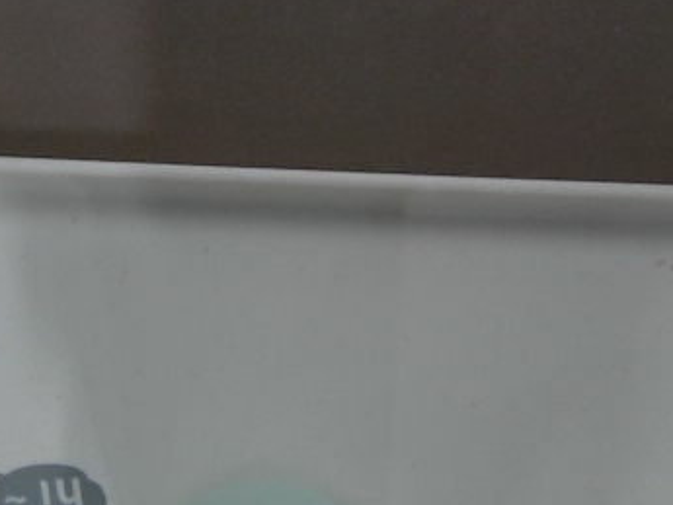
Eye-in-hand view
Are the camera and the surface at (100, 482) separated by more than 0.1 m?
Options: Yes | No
Yes
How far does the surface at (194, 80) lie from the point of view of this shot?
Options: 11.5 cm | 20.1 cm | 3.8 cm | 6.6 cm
20.1 cm
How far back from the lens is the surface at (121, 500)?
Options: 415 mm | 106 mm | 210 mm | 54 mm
210 mm
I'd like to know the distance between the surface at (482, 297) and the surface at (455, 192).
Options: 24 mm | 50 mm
24 mm
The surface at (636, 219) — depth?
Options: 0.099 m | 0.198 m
0.198 m
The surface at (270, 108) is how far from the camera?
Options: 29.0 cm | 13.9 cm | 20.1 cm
20.1 cm
